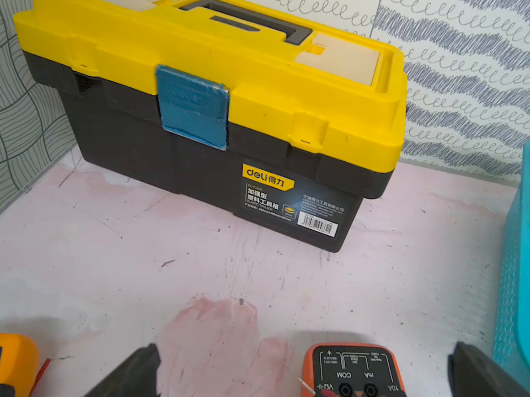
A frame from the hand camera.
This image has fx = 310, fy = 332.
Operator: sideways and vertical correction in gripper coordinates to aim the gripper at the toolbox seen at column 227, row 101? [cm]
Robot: 6.3 cm to the left, 3.5 cm up
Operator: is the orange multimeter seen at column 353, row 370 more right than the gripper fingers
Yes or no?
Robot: yes
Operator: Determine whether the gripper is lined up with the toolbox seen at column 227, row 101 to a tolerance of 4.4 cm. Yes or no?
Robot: no
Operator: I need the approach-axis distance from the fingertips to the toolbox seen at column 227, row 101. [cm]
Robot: 19.3 cm
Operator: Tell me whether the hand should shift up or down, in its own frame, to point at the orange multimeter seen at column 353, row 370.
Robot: down
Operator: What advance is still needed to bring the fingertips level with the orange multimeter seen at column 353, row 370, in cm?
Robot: 8.9 cm
